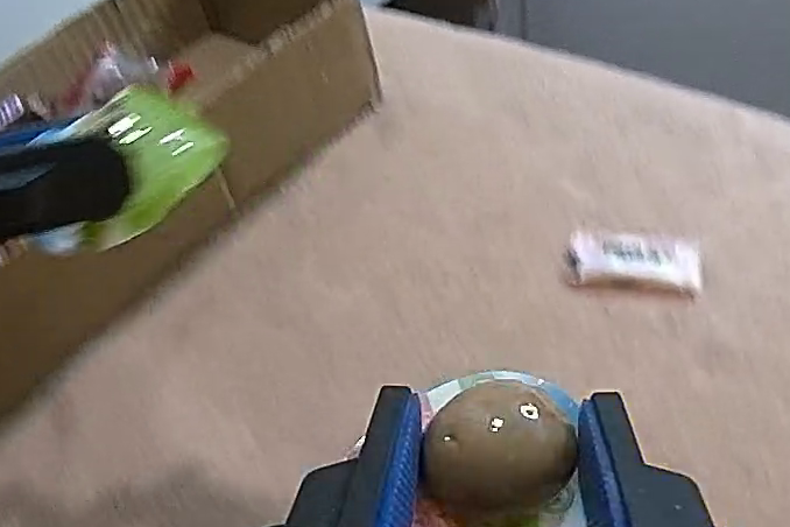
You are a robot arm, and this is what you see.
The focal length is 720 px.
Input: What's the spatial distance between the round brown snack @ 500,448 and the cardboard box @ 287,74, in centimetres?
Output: 23.0
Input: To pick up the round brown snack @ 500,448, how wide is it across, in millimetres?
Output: 26
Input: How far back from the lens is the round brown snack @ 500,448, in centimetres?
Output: 11.4
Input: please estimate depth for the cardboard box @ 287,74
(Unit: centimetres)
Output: 29.8
